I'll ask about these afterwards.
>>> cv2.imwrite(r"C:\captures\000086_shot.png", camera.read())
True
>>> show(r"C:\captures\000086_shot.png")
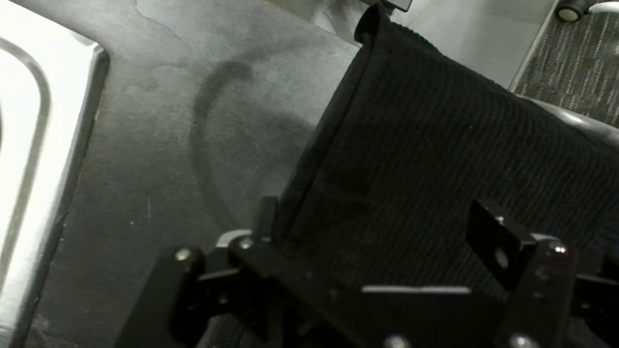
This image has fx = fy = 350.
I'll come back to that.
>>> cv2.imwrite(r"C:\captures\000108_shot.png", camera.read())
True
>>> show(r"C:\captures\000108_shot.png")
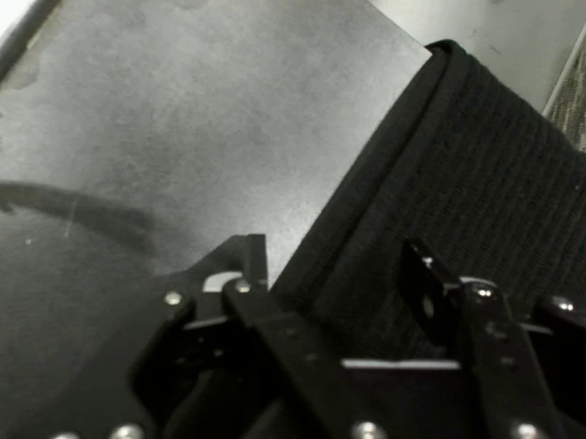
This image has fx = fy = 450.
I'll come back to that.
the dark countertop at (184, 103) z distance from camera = 17.1 cm.
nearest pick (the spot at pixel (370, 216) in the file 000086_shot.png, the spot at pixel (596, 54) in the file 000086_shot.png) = The spot at pixel (370, 216) in the file 000086_shot.png.
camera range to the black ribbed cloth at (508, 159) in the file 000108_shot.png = 20.7 cm.
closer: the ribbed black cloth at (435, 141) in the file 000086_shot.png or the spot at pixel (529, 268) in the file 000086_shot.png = The spot at pixel (529, 268) in the file 000086_shot.png.
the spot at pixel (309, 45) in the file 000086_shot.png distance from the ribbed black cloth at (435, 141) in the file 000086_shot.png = 10.3 cm.
